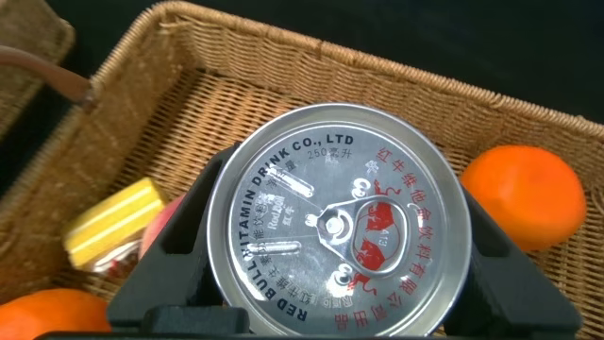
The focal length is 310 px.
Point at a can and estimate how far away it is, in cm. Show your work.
Location: (338, 226)
Edges: (208, 219), (469, 219)
Span in the image = 469 - 208 = 261 px
True span: about 7.0 cm
Depth = focal length * true span / span in the image = 310 * 7.0 / 261 = 8.3 cm
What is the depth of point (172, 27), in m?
0.233
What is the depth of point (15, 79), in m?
0.245
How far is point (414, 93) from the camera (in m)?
0.232
